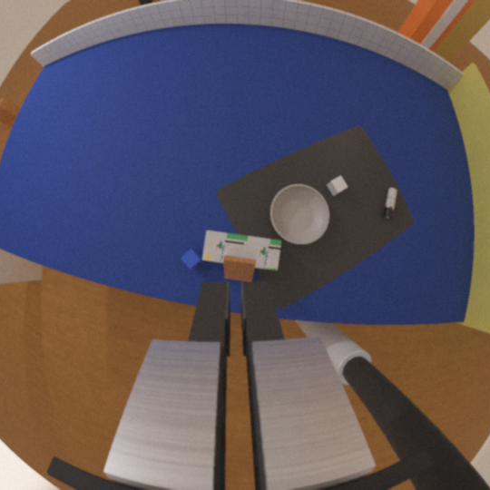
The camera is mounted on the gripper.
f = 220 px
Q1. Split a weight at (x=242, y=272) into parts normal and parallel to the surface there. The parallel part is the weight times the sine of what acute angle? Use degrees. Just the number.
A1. 62

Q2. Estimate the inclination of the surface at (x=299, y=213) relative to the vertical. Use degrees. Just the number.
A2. 90

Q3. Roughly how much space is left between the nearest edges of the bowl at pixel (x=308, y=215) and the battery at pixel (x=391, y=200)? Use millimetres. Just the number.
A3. 147

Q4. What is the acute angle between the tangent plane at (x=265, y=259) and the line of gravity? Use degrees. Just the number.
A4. 90

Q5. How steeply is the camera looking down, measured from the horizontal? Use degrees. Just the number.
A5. 87

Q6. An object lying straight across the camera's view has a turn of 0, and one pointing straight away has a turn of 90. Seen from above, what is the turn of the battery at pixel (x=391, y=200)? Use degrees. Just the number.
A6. 69

